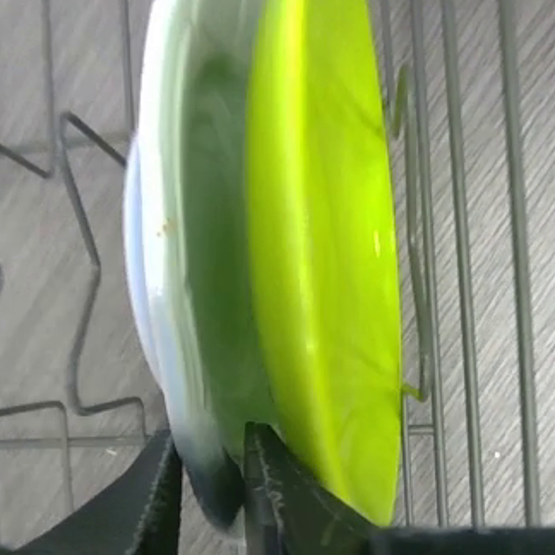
Is my end effector aligned on the lime-green plate at (297, 77) inside 5 centimeters? Reply YES or NO.
NO
Is my end effector aligned on the white plate at (187, 240) inside 2 centimeters? Reply YES or NO.
NO
Advance the TCP 7 centimeters along its approach direction: would it remain short of the lime-green plate at (297, 77)? Reply YES or NO.
NO
What is the distance between the camera and the white plate at (187, 240), in cm? Number only.
11.7
